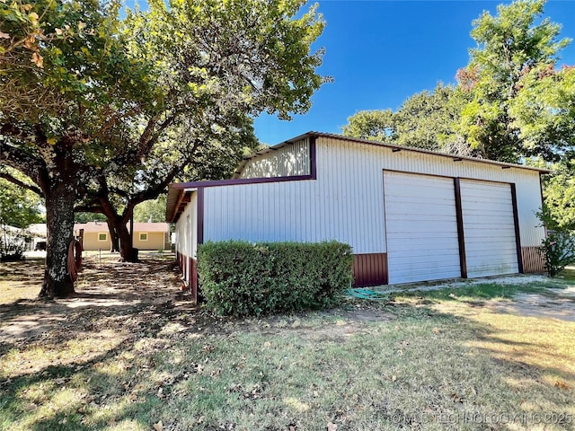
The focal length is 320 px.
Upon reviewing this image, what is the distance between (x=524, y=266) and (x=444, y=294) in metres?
5.66

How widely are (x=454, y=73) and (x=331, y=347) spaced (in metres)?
21.5

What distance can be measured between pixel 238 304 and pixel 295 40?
22.0 feet

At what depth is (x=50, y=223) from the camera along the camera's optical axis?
7.53 m

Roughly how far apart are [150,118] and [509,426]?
28.8 feet

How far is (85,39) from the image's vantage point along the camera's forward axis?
4840 mm

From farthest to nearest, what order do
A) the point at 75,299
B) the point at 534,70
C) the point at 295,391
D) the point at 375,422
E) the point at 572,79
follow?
the point at 534,70 → the point at 572,79 → the point at 75,299 → the point at 295,391 → the point at 375,422

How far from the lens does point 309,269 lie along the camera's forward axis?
5738 millimetres

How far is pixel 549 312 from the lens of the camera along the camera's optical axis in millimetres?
5656

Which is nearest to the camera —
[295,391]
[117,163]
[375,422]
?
[375,422]

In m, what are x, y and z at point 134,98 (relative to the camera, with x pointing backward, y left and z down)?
(-5.96, 2.88, -2.21)

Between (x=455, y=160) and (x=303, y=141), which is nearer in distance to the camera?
(x=303, y=141)

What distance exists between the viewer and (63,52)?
4.65 meters

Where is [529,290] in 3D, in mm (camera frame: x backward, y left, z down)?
(-7789, -5949, 1843)

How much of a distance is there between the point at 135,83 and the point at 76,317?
4338 mm

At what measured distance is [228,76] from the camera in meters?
8.28

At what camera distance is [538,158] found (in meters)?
16.0

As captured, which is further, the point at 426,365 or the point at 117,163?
the point at 117,163

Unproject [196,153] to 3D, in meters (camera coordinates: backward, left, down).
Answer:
(-14.34, 4.12, -2.78)

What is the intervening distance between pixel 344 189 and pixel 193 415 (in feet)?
21.0

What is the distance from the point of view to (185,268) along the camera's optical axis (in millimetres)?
9805

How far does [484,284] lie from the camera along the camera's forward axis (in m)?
8.67

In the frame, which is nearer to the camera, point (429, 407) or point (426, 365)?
point (429, 407)
